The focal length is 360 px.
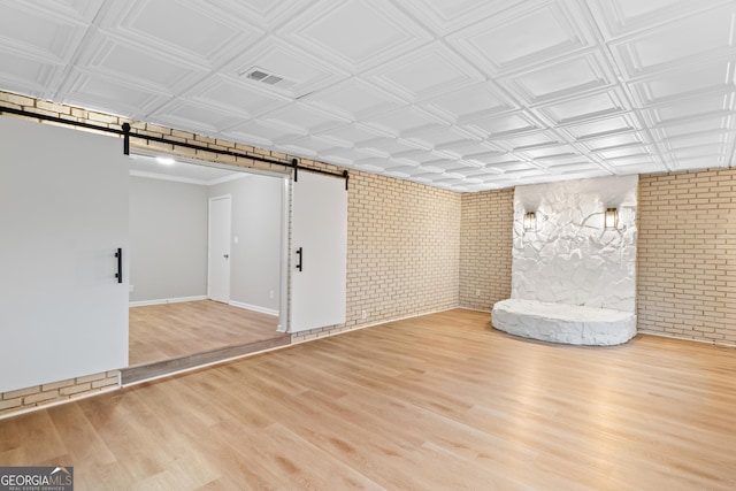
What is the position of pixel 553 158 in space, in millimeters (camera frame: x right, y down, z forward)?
(2459, -1157, 4789)

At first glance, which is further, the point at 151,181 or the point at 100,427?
the point at 151,181

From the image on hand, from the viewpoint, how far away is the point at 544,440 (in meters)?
2.60

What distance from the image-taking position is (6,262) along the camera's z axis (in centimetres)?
288

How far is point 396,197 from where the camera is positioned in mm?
6613

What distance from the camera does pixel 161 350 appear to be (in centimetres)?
421

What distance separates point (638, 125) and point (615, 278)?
326 cm

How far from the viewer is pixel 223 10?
1863mm

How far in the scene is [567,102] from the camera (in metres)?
2.96

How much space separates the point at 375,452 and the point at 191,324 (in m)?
4.21

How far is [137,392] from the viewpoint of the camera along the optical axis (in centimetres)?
338

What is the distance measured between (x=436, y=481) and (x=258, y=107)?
3.15m

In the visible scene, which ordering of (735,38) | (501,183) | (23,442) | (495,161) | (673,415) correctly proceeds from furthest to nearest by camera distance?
(501,183) > (495,161) > (673,415) > (23,442) > (735,38)

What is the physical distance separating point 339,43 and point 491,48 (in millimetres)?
915

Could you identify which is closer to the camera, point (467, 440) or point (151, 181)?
point (467, 440)

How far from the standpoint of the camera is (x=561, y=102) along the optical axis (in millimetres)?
2959

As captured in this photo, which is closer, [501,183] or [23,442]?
[23,442]

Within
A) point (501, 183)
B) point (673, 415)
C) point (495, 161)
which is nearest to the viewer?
point (673, 415)

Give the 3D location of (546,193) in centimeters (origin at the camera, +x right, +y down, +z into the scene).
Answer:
(328, -95, 664)

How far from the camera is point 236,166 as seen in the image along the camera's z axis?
4.47m

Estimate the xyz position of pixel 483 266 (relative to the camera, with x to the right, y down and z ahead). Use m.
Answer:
(2.49, 0.45, 7.80)

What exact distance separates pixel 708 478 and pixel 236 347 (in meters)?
4.32

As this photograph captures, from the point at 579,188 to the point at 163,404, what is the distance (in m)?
6.69
